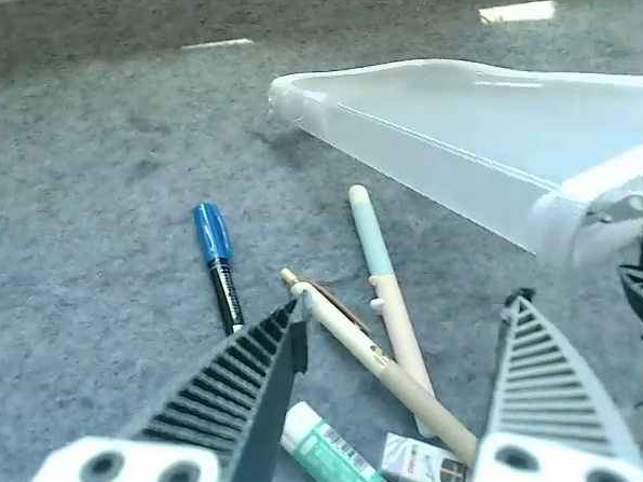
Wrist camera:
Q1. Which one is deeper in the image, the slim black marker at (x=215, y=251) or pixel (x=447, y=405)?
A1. The slim black marker at (x=215, y=251), it's more distant.

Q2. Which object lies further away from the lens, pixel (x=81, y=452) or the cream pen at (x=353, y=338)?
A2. The cream pen at (x=353, y=338) is more distant.

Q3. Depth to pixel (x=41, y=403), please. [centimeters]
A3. Its depth is about 23.2 centimetres.

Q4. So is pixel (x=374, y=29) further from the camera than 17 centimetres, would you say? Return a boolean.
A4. true

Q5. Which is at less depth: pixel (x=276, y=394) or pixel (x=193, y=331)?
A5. Pixel (x=276, y=394) is nearer.

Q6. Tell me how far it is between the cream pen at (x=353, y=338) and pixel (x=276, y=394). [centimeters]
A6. I'd say 13.0 centimetres.

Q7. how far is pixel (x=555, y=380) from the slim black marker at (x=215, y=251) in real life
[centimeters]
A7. 20.1 centimetres

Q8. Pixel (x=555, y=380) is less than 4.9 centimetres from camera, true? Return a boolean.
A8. false

